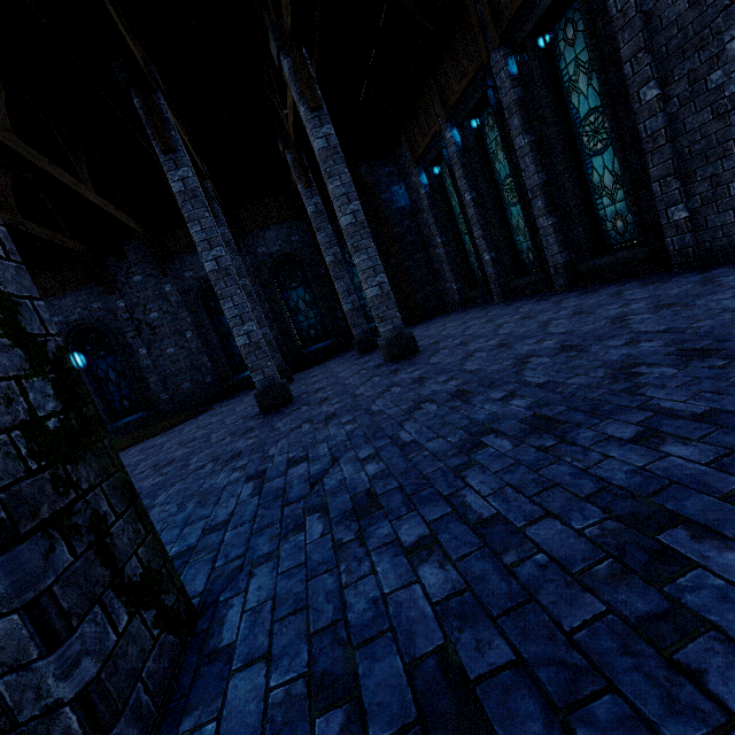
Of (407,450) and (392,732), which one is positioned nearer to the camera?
(392,732)

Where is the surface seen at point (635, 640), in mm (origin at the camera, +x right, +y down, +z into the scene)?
(864, 879, 1185)

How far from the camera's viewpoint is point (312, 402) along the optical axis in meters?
7.22

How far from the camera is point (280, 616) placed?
1875 millimetres

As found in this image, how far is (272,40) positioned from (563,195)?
23.1 ft

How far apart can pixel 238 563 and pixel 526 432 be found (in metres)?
2.30

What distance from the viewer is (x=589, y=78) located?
23.5 feet

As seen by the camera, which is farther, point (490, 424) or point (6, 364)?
point (490, 424)

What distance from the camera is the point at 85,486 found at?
1.63 meters

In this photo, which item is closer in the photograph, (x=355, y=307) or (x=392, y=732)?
(x=392, y=732)

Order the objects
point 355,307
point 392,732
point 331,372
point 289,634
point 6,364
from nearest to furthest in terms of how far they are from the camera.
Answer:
point 392,732 → point 6,364 → point 289,634 → point 331,372 → point 355,307

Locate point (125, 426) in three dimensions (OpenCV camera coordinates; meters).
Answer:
(-9.36, 2.29, 14.23)

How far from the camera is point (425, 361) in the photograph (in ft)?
23.3

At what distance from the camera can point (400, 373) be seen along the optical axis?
6.80 m

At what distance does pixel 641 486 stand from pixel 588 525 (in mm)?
382

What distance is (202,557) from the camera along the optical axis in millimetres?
2801

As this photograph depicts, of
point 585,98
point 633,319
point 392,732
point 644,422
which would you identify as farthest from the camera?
point 585,98

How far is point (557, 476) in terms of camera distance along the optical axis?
2154 mm

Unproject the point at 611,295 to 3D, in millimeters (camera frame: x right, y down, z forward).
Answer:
(4402, -1295, 6629)

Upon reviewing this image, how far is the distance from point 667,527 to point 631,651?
0.62 metres

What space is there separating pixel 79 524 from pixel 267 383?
6490 mm

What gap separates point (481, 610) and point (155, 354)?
1587 cm

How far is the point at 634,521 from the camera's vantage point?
1.63 meters
